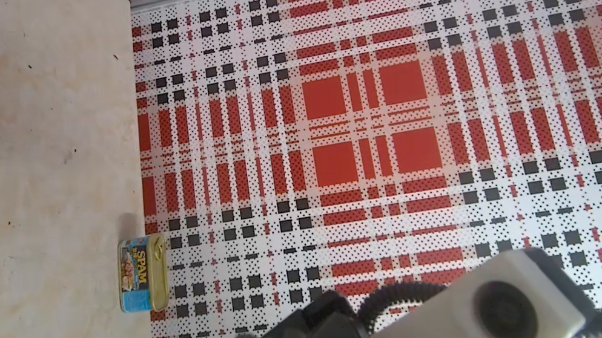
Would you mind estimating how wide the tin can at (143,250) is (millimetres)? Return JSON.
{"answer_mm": 67}
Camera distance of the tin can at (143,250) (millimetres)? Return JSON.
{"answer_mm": 584}
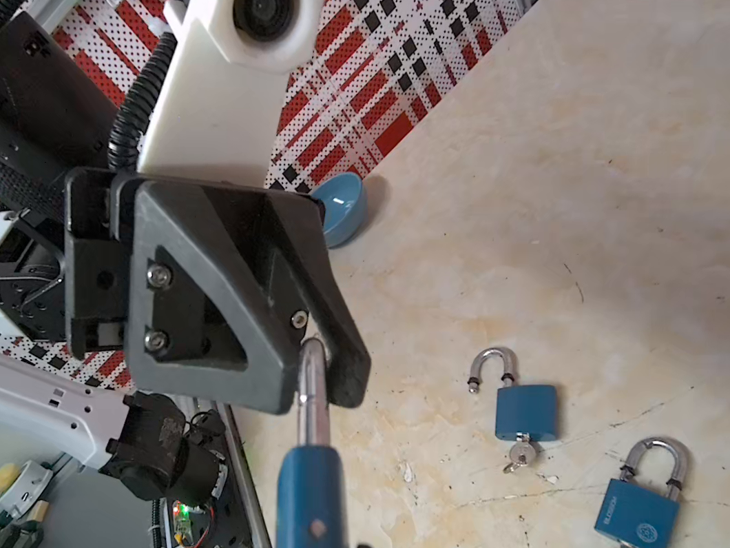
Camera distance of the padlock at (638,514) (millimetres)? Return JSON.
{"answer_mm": 290}
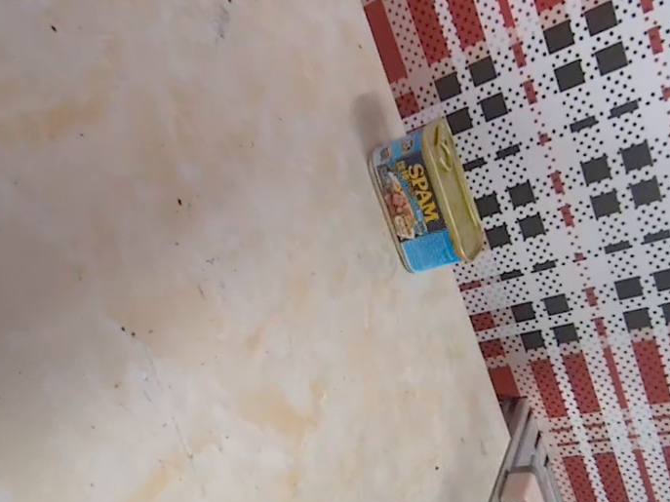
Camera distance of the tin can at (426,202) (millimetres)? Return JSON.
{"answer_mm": 482}
